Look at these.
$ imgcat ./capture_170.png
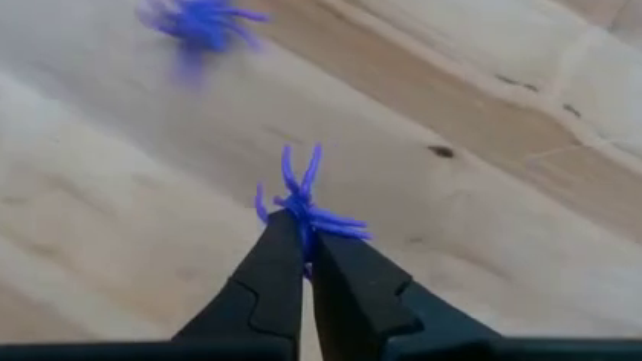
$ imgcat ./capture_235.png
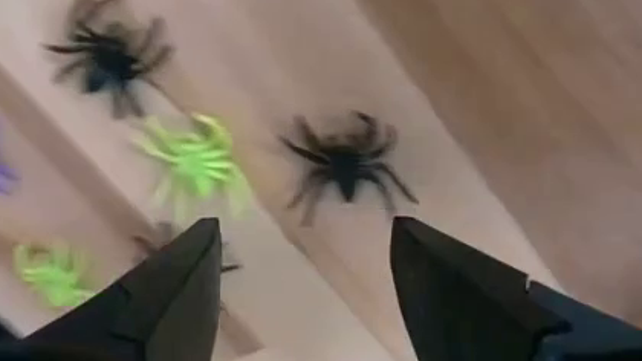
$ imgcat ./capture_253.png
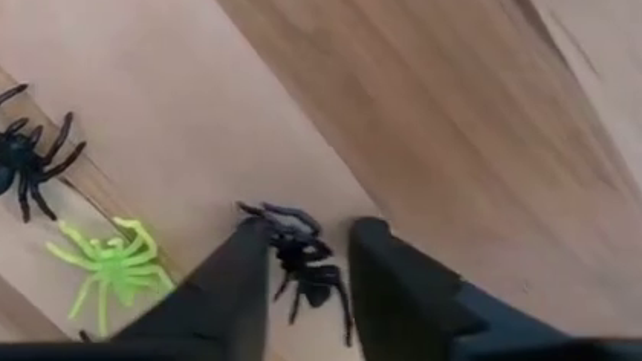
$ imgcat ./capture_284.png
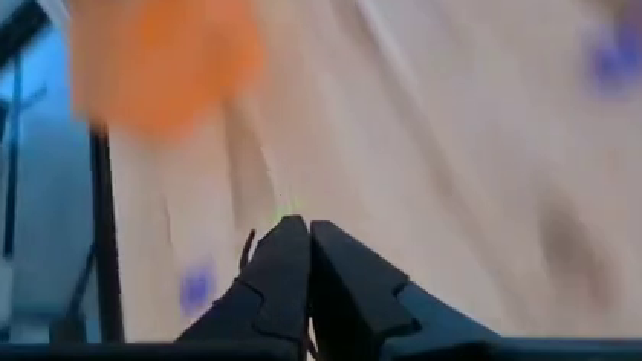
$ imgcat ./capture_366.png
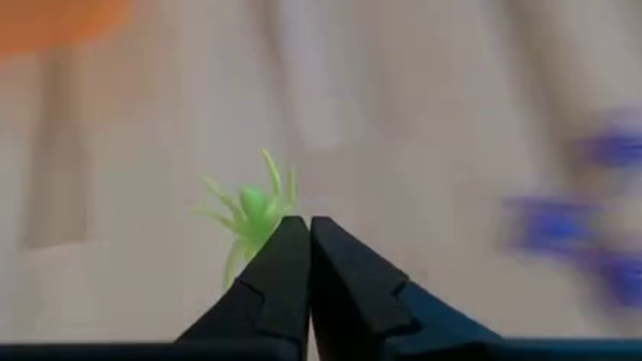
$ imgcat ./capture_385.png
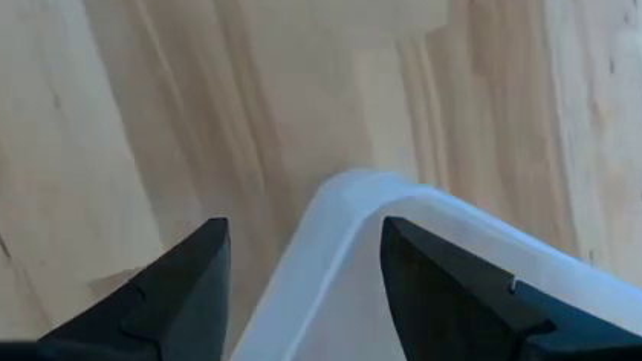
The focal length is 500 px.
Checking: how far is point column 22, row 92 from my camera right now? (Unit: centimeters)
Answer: Approx. 16.4 centimetres.
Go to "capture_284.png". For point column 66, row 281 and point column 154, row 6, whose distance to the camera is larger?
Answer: Point column 66, row 281.
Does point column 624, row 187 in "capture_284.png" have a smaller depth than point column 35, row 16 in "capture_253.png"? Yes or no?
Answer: No.
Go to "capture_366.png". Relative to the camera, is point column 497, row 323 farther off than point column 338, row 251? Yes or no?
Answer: Yes.
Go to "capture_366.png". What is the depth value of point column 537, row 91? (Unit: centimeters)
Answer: Approx. 20.2 centimetres.
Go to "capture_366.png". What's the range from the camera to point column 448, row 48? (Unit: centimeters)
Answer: Approx. 20.8 centimetres.
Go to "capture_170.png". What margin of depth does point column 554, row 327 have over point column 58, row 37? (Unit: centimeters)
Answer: Approx. 2.1 centimetres.
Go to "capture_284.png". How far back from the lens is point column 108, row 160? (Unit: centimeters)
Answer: Approx. 38.6 centimetres.
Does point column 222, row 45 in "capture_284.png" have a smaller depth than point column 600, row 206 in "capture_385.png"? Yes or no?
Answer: No.
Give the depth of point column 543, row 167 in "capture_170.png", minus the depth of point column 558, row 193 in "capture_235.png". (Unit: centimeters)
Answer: 2.2 centimetres.
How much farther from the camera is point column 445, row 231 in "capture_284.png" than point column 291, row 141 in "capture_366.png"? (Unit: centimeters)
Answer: 3.4 centimetres.
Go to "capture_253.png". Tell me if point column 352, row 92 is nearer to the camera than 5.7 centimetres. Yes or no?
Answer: No.
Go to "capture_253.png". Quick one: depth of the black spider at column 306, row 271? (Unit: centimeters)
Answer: Approx. 11.4 centimetres.
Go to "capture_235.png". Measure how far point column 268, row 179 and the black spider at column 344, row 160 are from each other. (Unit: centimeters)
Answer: Approx. 2.2 centimetres.
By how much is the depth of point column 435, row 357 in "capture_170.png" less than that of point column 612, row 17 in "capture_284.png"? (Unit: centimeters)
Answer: 18.2 centimetres.
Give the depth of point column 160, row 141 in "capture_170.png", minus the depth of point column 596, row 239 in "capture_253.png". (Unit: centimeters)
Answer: 3.0 centimetres.
